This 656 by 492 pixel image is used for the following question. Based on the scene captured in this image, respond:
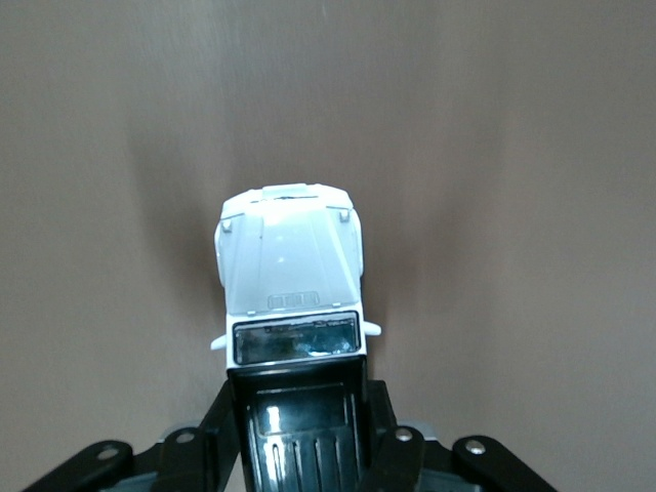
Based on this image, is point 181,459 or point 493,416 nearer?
point 181,459

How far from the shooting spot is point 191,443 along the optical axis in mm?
112

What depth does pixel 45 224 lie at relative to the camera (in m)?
0.150

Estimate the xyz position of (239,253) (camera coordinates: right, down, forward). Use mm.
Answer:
(-31, 1, 134)

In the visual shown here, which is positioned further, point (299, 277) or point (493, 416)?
point (493, 416)

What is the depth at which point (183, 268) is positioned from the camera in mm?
159

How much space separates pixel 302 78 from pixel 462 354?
13.7 centimetres

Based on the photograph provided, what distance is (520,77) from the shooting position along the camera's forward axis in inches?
6.20

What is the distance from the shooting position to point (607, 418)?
19.9 centimetres

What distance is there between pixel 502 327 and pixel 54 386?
19.6 cm

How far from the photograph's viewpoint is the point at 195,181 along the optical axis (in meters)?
0.152

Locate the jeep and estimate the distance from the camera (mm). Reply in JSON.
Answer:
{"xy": [292, 282], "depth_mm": 136}

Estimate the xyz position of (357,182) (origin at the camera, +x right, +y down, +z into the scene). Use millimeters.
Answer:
(10, -27, 159)

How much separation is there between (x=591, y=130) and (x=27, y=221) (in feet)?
0.751

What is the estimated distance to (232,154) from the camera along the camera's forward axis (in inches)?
5.97

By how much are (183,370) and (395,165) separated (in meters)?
0.123

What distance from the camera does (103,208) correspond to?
0.151 m

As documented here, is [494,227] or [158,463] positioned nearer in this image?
[158,463]
